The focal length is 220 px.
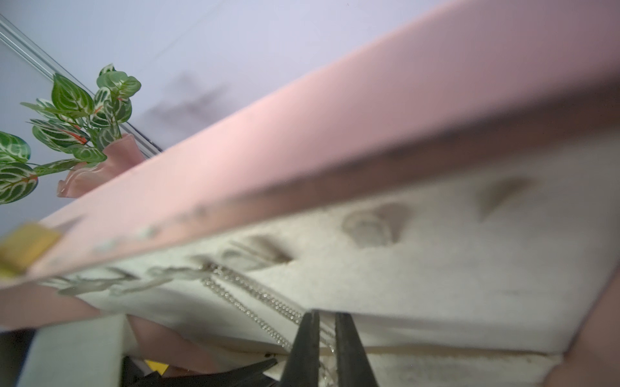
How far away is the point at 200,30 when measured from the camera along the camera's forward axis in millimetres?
398

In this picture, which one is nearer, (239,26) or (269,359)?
(269,359)

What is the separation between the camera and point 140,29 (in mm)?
417

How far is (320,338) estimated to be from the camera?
4.62 inches

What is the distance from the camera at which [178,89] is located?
0.497 metres

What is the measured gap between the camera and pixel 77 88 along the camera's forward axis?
1.046 feet

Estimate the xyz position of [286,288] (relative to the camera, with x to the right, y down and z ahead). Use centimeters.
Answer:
(-1.3, 3.6, 9.0)

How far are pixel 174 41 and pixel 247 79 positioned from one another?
5.81 inches

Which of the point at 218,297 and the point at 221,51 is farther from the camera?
the point at 221,51

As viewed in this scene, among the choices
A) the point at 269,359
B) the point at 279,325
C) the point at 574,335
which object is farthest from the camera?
the point at 269,359

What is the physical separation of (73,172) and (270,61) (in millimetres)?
374

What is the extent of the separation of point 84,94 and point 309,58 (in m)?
0.355

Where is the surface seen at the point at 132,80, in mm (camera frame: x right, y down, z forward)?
(-302, -173, 350)

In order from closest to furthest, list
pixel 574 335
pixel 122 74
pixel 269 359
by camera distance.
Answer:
1. pixel 574 335
2. pixel 269 359
3. pixel 122 74

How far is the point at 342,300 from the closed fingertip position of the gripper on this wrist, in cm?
1.5

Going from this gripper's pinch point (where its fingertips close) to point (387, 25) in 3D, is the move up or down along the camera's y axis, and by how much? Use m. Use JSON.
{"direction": "up", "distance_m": 0.298}

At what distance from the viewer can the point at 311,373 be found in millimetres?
64

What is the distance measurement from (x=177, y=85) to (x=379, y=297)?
59.8 cm

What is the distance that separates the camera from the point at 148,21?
15.92 inches

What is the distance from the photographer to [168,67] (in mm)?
463

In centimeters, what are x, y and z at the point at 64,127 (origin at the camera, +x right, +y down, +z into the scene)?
(-39.3, -9.7, 33.4)

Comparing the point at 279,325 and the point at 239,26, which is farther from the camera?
the point at 239,26

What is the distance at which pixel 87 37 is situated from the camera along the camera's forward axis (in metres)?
0.448

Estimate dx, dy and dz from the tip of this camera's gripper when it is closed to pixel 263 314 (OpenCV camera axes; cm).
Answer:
(-3.0, 0.8, 1.9)

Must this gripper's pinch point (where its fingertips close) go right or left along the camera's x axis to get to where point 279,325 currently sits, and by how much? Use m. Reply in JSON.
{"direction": "left", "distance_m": 0.022}

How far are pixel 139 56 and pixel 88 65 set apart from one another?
149mm

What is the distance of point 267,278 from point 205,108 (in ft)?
1.816
